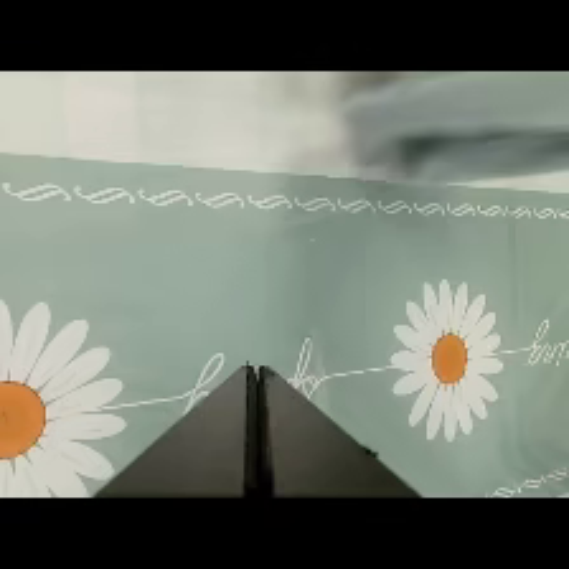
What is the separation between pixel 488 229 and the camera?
489 millimetres

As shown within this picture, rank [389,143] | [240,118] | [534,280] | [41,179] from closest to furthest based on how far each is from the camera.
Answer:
[41,179]
[240,118]
[389,143]
[534,280]

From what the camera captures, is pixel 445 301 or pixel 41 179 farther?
pixel 445 301

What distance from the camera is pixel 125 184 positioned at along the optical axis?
1.097 feet

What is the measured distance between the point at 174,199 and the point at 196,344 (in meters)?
0.08

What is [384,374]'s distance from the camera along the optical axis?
429 mm

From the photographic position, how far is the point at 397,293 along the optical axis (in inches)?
17.22

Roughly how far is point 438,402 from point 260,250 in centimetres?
18.8

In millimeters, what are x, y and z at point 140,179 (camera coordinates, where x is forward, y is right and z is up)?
(339, -69, 64)

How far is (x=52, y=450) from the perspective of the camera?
0.31 meters

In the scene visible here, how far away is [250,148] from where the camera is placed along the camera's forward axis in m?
0.38

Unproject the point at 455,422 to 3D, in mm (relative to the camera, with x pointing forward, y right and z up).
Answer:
(466, 146, -98)

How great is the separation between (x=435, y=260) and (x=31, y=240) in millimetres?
288

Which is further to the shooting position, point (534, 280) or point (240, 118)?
point (534, 280)

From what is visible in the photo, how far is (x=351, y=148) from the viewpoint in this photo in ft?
1.37

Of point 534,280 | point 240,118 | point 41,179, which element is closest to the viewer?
point 41,179

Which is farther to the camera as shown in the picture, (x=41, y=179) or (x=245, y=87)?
(x=245, y=87)

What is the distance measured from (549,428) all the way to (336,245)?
0.27m

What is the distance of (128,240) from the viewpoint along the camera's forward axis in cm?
33.5

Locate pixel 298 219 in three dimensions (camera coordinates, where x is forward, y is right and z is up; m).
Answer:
(0.394, 0.022, 0.048)

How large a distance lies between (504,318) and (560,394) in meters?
0.10

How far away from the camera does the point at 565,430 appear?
0.54m

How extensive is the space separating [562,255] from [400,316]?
0.659 feet
